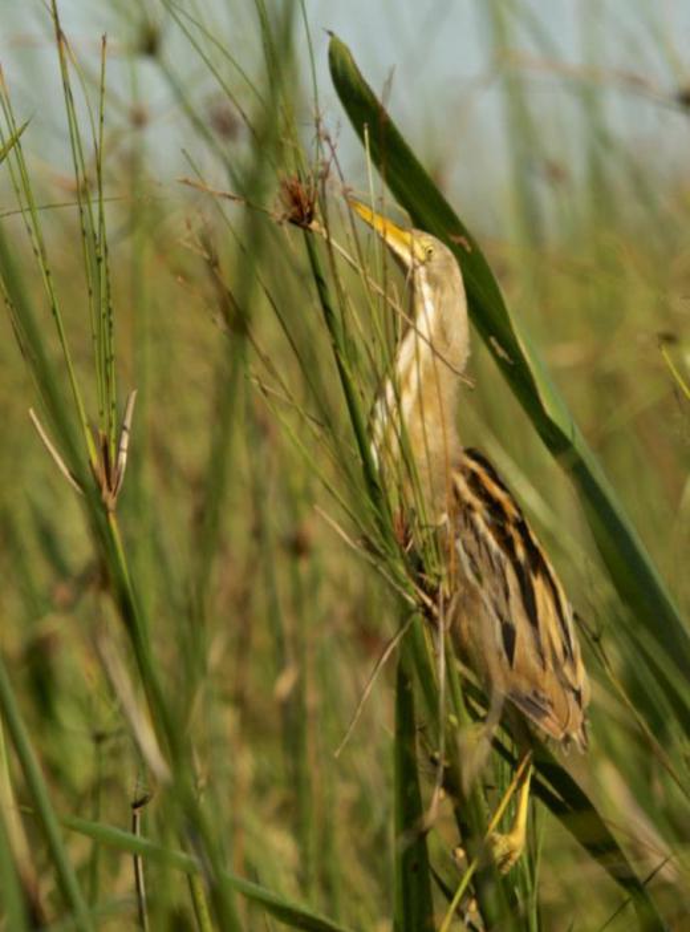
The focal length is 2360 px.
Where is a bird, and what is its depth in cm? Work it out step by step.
Pixel: (477, 522)
Endpoints: (381, 214), (519, 856)
Size in the image = sqrt((519 - 381)**2 + (856 - 214)**2) = 657 px
Real size ~ 32.0 cm
Distance = focal length * real size / size in the image = 2360 * 32.0 / 657 = 114.9 cm
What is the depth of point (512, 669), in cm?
113.5
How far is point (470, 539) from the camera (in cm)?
115.5
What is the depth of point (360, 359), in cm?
95.1
